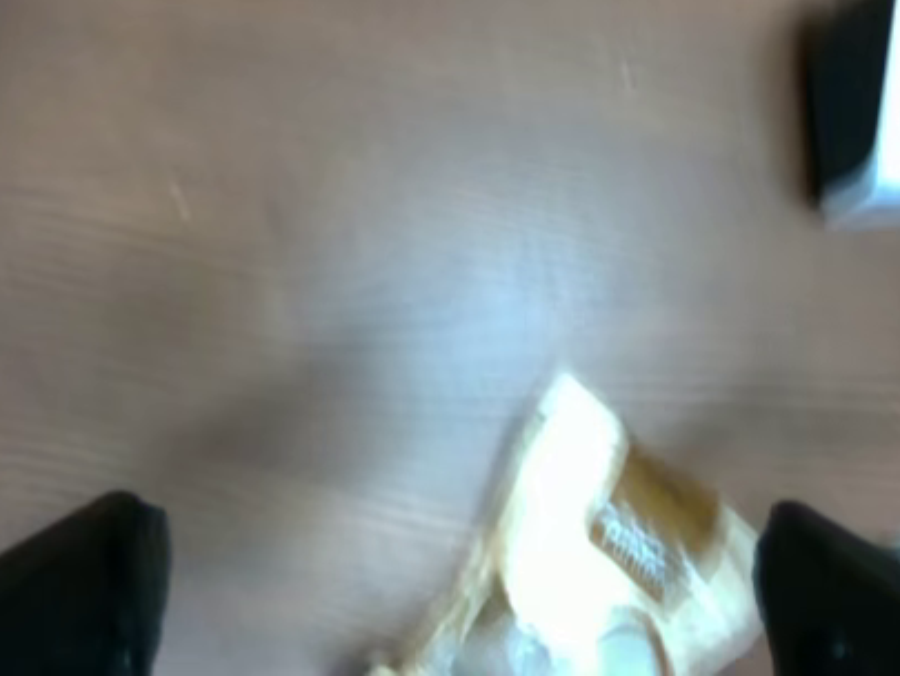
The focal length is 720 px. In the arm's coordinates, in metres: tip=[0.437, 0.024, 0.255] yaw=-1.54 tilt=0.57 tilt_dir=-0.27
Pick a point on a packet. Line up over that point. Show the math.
Packet: at (607, 574)
Going straight down, the gripper lands at: (349, 392)
Gap right in the image ≈ 0.122 m
Gap up in the image ≈ -0.085 m
Image right, in the arm's axes = (cos(yaw), sin(yaw)) = (cos(-1.54), sin(-1.54)) = (0.031, -1.000)
Image up, in the arm's axes = (-sin(yaw), cos(yaw)) = (1.000, 0.031)
Move = gap right · image right + gap up · image up = 0.122 · (0.031, -1.000) + (-0.085) · (1.000, 0.031) = (-0.081, -0.125) m
New position = tip + move = (0.437, 0.024) + (-0.081, -0.125) = (0.356, -0.101) m
Length of the move = √((-0.081)² + (-0.125)²) = 0.149 m
Lined up before the move (within 0.02 m)? 0.149 ≥ 0.02, so no
